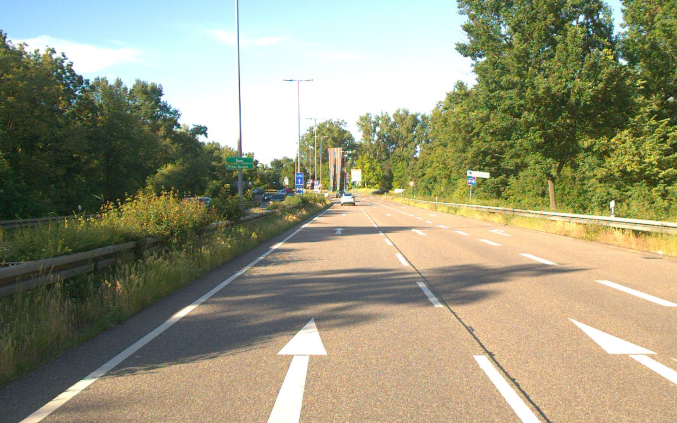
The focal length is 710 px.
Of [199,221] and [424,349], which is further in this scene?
[199,221]

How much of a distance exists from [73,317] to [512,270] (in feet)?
30.5

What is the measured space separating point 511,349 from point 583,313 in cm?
250

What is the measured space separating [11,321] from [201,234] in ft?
33.1

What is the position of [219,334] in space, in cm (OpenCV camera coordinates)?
(-130, 128, 784)

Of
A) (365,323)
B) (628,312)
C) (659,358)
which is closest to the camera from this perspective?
(659,358)

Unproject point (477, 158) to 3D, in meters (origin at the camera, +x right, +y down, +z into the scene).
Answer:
(12.73, -4.64, 64.25)

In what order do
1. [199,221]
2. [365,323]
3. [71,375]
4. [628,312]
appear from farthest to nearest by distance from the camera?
[199,221] > [628,312] > [365,323] > [71,375]

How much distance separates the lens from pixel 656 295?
35.4 ft

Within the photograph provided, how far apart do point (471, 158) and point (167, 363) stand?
59980 mm

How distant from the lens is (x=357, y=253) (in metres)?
18.2

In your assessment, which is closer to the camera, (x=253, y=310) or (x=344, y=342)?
(x=344, y=342)

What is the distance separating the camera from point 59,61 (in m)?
48.6

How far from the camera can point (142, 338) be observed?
24.8ft

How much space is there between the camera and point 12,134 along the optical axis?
4094 centimetres

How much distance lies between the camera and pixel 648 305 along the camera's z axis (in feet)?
32.4

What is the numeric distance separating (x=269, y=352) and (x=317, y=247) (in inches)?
527

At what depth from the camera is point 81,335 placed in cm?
744

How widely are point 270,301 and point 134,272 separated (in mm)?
1931

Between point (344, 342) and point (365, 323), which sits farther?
point (365, 323)

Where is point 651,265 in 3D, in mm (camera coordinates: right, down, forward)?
(6851, 1135, 15308)

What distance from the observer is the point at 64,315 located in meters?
7.57

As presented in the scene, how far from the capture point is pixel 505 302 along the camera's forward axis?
1023 cm
